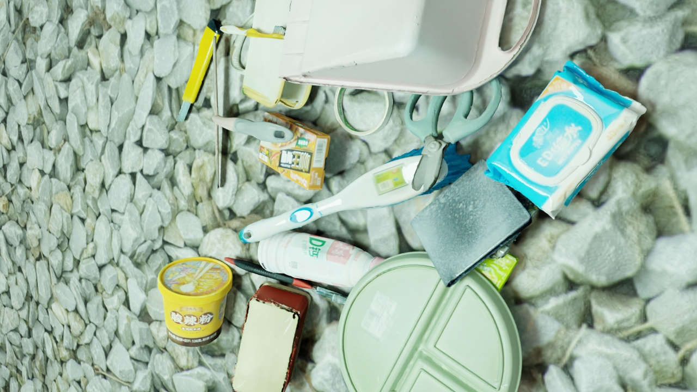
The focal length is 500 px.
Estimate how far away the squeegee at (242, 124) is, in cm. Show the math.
Edges: (216, 40), (216, 184)
Actual size parallel to the image plane: about 20.8 cm
Size in pixels = 184 - 40 = 144 px
Distance = focal length * actual size / size in pixels = 500 * 20.8 / 144 = 72.2 cm
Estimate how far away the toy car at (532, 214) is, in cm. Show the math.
Edges: (513, 188), (495, 259)
Actual size parallel to the image plane: about 8.2 cm
Size in pixels = sqrt((513 - 495)^2 + (259 - 188)^2) = 73 px
Distance = focal length * actual size / size in pixels = 500 * 8.2 / 73 = 56.2 cm
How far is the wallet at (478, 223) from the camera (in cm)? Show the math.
Edges: (429, 257), (510, 188)
Actual size parallel to the image plane: about 11.9 cm
Size in pixels = sqrt((510 - 429)^2 + (257 - 188)^2) = 106 px
Distance = focal length * actual size / size in pixels = 500 * 11.9 / 106 = 56.1 cm
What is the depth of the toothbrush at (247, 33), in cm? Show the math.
Edges: (220, 28), (283, 37)
Actual size parallel to the image plane: about 8.9 cm
Size in pixels = sqrt((283 - 220)^2 + (37 - 28)^2) = 64 px
Distance = focal length * actual size / size in pixels = 500 * 8.9 / 64 = 69.5 cm
